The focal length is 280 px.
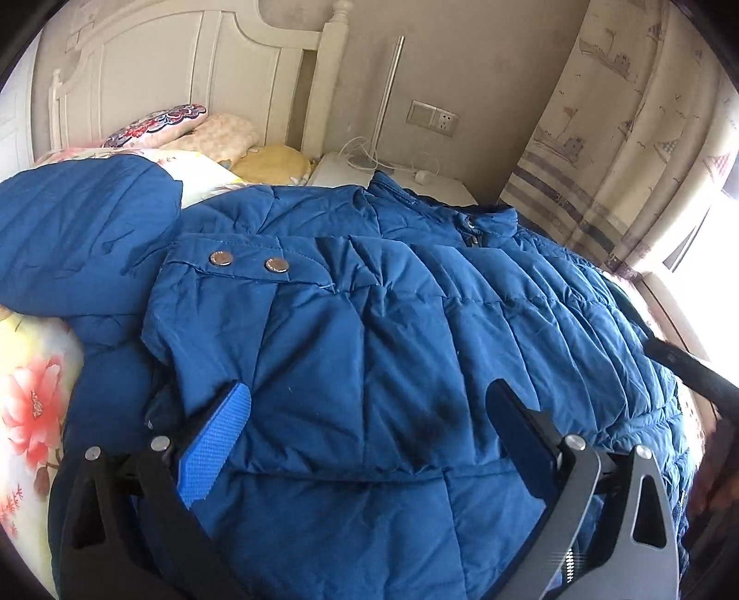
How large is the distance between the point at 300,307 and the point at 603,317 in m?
0.226

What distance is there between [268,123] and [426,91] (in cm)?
53.6

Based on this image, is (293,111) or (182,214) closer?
(182,214)

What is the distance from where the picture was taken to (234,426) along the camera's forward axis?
0.083 m

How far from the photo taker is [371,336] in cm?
11.9

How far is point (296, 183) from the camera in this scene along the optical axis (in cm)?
67.1

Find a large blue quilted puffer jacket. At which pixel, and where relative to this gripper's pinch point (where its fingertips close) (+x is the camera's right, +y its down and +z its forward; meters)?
[393,323], offset (0.011, -0.026, -0.006)

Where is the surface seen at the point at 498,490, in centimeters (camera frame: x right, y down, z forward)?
(5.5, 7.9, 9.2)

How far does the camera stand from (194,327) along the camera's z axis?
3.75 inches

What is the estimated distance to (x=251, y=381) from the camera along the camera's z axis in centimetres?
9.6

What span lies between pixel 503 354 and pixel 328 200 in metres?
0.184

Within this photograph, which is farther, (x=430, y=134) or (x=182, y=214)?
(x=430, y=134)

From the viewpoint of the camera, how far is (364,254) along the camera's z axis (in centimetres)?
15.1

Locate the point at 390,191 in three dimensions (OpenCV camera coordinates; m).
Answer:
(0.021, -0.110, 0.264)

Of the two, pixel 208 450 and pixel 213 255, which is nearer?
pixel 208 450

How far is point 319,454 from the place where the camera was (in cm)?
8.9

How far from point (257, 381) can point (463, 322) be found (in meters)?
0.098

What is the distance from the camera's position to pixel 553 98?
0.539m

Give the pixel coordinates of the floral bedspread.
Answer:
[33, 369]
